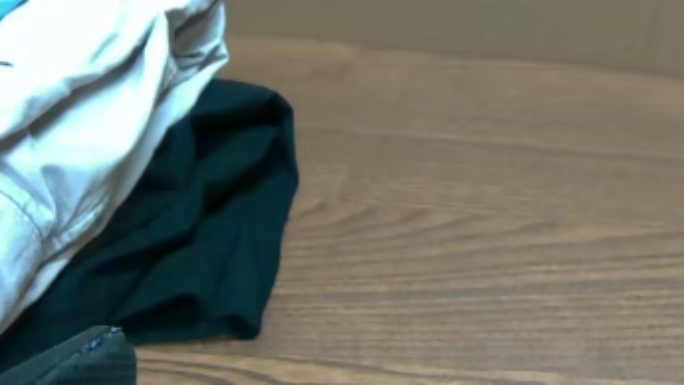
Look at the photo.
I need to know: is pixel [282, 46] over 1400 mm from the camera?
no

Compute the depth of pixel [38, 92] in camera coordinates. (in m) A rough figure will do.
0.28 m

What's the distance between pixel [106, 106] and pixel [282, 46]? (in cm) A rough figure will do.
31 cm

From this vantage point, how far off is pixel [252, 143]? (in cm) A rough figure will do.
39 cm

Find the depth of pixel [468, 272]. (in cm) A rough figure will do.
36 cm

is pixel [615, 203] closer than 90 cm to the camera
yes

